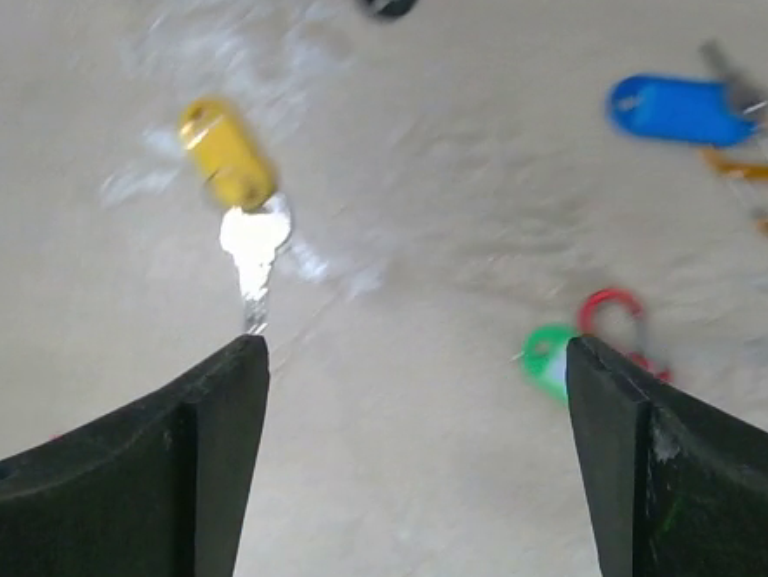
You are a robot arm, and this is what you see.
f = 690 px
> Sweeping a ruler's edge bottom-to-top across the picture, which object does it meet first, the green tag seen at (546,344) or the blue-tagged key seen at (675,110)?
The green tag.
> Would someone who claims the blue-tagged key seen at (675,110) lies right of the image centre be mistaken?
No.
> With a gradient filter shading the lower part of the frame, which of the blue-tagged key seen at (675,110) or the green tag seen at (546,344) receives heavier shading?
The green tag.
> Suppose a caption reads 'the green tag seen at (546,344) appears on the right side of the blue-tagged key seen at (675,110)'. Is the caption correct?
No.
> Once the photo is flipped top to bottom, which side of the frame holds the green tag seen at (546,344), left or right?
Right.
